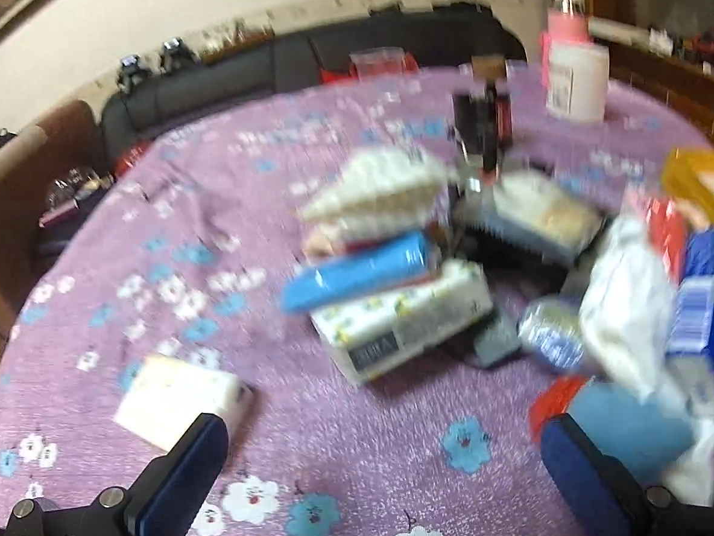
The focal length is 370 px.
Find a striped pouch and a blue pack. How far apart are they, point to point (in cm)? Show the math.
Striped pouch: pixel (381, 191), depth ≈ 14.8 cm
Blue pack: pixel (357, 273), depth ≈ 16.6 cm
Offset in the image plane ≈ 3.4 cm
Depth offset = 16.6 − 14.8 = 1.8 cm
Straight-line distance = √(offset in the image plane² + depth offset²) = √(3.4² + 1.8²) = 3.8 cm
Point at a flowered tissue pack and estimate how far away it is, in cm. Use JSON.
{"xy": [405, 318], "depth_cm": 15.1}
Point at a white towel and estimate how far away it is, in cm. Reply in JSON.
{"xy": [628, 294], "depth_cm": 11.9}
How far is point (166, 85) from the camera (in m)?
1.106
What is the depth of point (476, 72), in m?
0.298
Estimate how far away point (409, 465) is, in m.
0.145
